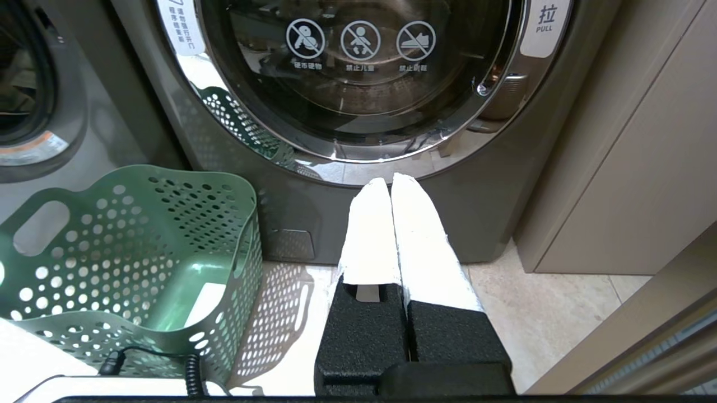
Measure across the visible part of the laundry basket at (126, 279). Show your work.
Actual size ≈ 32.7 cm
Edge pixels: (118, 349), (141, 165)
Apparent size = sqrt((141 - 118)^2 + (349 - 165)^2) = 185 px
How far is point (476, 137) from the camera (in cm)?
57.9
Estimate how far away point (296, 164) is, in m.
0.63
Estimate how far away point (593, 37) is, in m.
0.48
